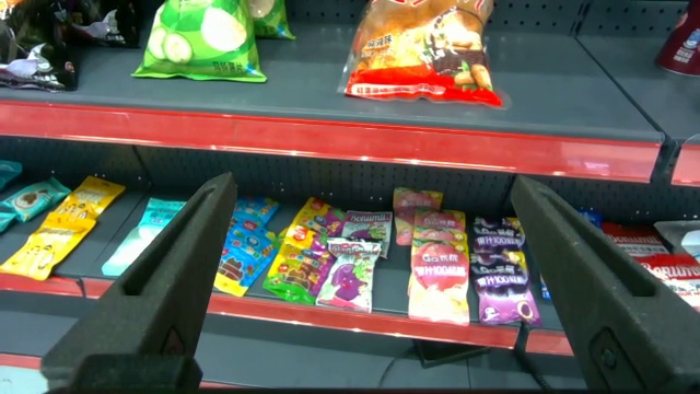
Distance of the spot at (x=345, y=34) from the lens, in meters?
About 0.557 m.
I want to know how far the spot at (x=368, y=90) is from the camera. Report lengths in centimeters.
About 40.9 cm.
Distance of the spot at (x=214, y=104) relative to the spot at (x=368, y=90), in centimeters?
About 17.1 cm.
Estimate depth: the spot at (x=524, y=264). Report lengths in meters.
About 0.713 m.
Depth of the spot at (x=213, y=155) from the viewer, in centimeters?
About 83.1 cm.
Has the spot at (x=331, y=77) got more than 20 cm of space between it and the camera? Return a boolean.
True
